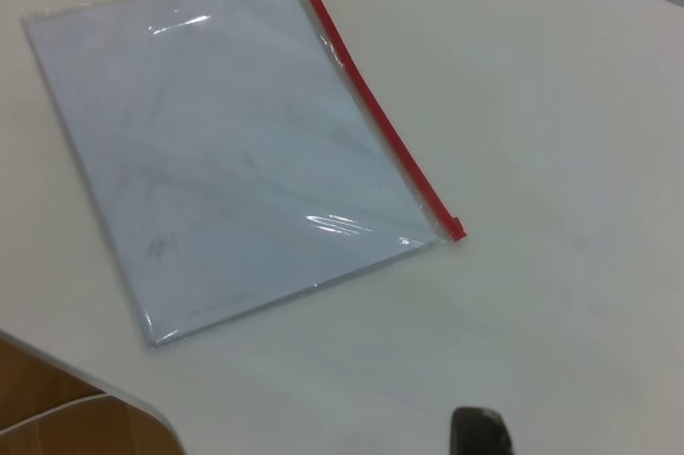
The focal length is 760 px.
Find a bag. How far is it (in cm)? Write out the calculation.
Pixel: (226, 159)
Edge pixels: (89, 190), (365, 81)
Apparent span = √((365 − 89)² + (190 − 81)²) = 297 px
True span ≈ 23.2 cm
Depth = focal length × true span ÷ apparent span = 760 × 23.2 ÷ 297 = 59.4 cm
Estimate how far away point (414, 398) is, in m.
0.49
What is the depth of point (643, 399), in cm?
50.5
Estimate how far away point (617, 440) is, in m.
0.49
